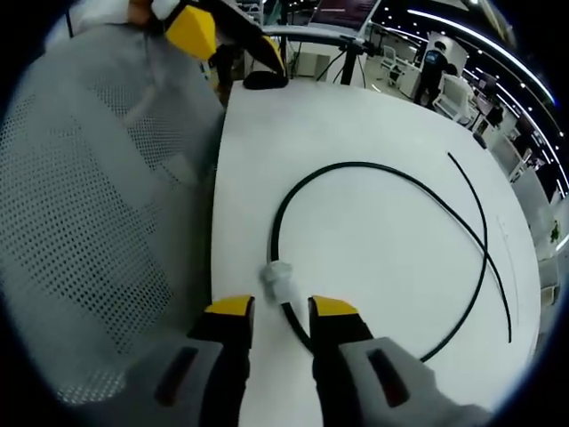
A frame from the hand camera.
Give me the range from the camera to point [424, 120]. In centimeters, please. The camera is 37.5cm from point [424, 120].
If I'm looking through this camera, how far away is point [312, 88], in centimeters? About 36.3cm from the camera.
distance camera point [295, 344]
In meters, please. About 0.119m from the camera.
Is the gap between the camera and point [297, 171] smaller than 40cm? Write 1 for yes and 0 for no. 1
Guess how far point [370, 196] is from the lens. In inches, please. About 7.9in from the camera.
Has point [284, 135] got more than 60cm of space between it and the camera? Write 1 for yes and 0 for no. 0
